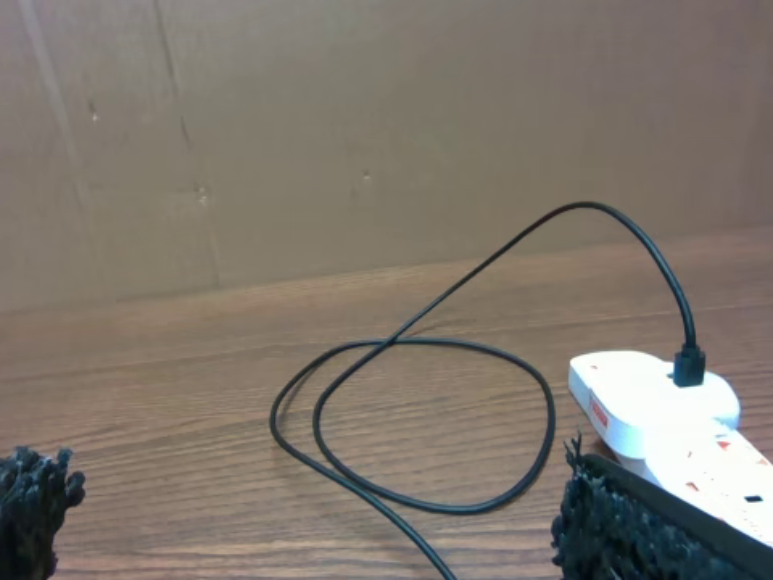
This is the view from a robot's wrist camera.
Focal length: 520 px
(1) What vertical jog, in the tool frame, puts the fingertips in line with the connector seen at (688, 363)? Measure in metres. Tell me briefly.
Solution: The gripper should go 0.084m down.
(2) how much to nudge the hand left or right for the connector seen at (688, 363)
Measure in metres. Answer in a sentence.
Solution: The sideways correction needed to align the end effector with the connector seen at (688, 363) is 0.202m to the right.
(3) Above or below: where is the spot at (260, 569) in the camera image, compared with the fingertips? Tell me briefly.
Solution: The spot at (260, 569) appears below the fingertips in the camera image.
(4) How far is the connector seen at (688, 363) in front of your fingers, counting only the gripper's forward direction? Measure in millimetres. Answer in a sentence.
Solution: Depth-wise, along the approach, the connector seen at (688, 363) lies in front of the fingers by 170mm.
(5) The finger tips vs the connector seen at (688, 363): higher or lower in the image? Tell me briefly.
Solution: The finger tips are lower in the image.
